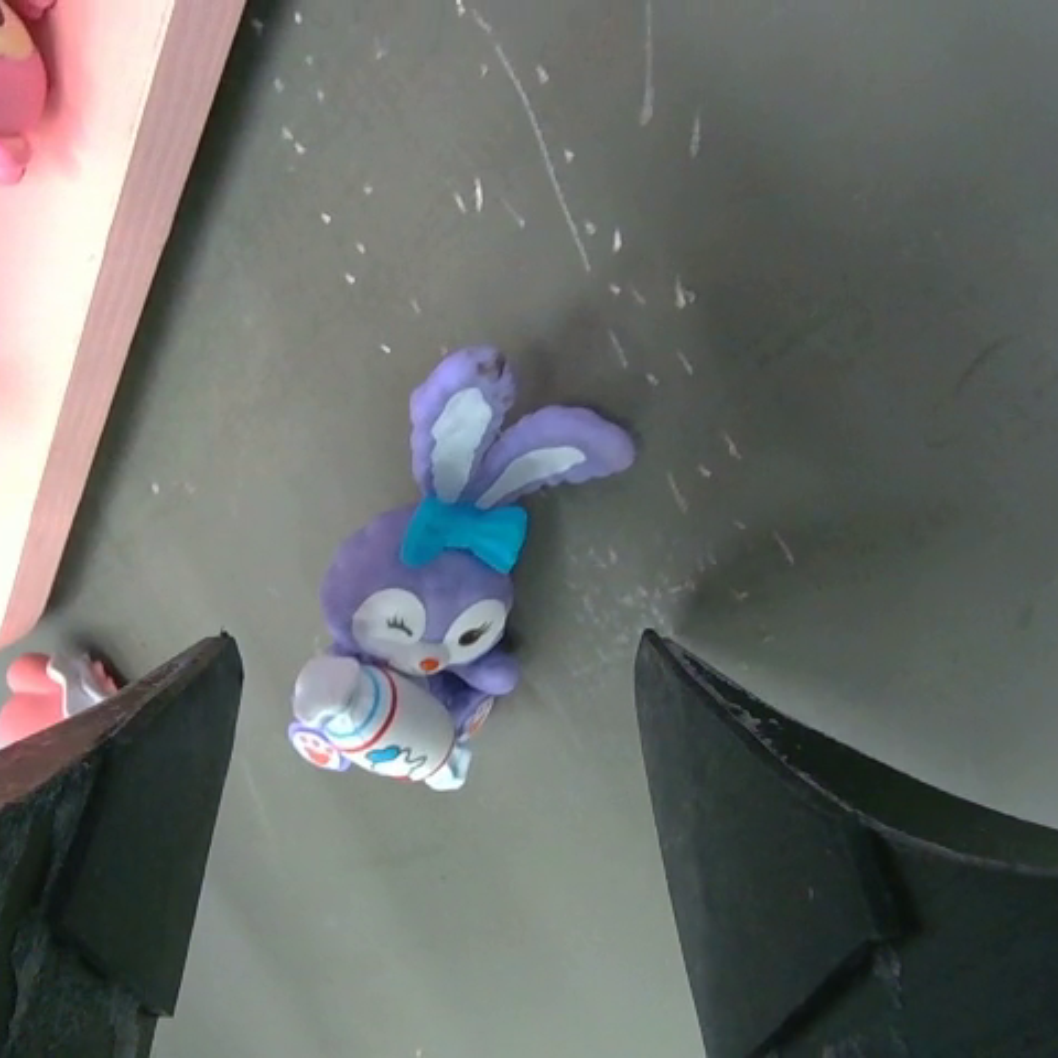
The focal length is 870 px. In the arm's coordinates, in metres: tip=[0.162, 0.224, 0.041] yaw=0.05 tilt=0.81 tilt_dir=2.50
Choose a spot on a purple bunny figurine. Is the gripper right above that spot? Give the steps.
Purple bunny figurine: pixel (419, 589)
Where the gripper would land: (472, 632)
Gap right in the image ≈ -0.007 m
Gap up in the image ≈ 0.009 m
Image right, in the arm's axes = (cos(yaw), sin(yaw)) = (cos(0.05), sin(0.05)) = (0.999, 0.050)
Image up, in the arm's axes = (-sin(yaw), cos(yaw)) = (-0.050, 0.999)
Move = gap right × image right + gap up × image up = -0.007 × (0.999, 0.050) + 0.009 × (-0.050, 0.999) = (-0.007, 0.009) m
New position = tip + move = (0.162, 0.224) + (-0.007, 0.009) = (0.155, 0.233) m
Distance to move = √((-0.007)² + 0.009²) = 0.011 m
Lined up (within 0.02 m)? 0.011 < 0.02, so yes
